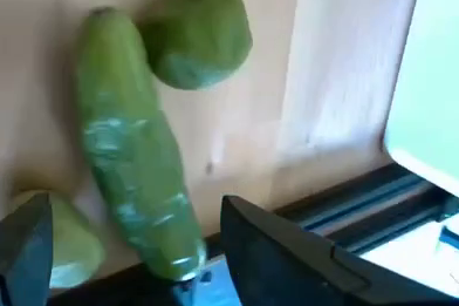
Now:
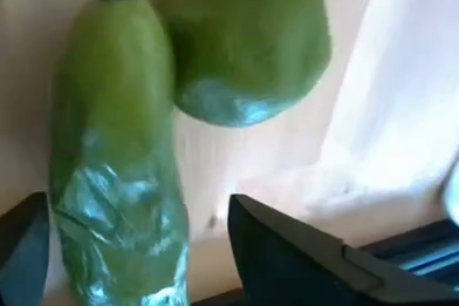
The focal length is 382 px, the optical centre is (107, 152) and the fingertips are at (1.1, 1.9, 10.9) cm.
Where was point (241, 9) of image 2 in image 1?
[195, 13]
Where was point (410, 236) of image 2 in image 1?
[365, 177]
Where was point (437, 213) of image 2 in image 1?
[382, 159]
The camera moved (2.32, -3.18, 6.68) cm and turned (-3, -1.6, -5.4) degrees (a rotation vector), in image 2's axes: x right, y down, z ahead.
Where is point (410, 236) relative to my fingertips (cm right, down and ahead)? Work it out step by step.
Same point in image 1: (365, 177)
Lens distortion: small
Without the rotation = (365, 177) rotated by (3, 1.6, 5.4) degrees = (377, 182)
Disparity in y = 182 - 236 = -54 px
Pixels from centre = 182 - 152 = 30 px
Depth = (focal length · move down - pixels from centre · move ahead) / disparity = (382 · (-3.18) - 30 · 6.68) / (-54) = (-1214.76 - 200.4) / (-54) = -1415.16 / (-54) = 26.2 cm
Right of the camera ≈ 21.1 cm
Down from the camera ≈ 5.8 cm
From the fingertips = (right, down, depth) - fingertips = (21.1, 5.8, 26.2) - (1.1, 1.9, 10.9) = (20.0, 3.9, 15.3) cm
Would closing now pinch that exact spot? no
